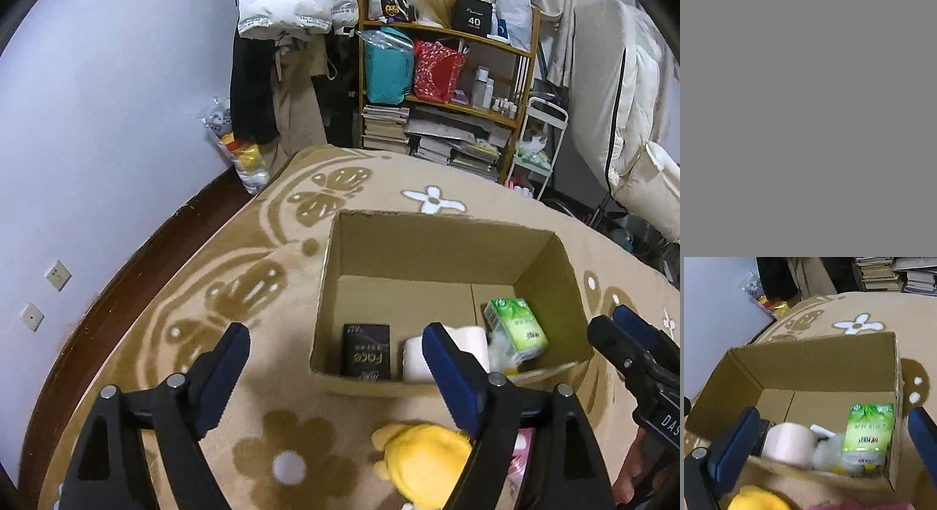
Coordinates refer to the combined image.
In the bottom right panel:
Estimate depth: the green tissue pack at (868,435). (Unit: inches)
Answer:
About 8.3 in
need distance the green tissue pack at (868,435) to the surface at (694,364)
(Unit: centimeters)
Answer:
About 119.1 cm
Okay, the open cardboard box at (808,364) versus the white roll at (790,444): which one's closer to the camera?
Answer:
The white roll
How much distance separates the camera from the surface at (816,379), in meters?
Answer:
About 0.304 m
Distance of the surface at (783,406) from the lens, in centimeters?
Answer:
About 34.2 cm
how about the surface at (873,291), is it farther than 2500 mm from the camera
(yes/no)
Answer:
No
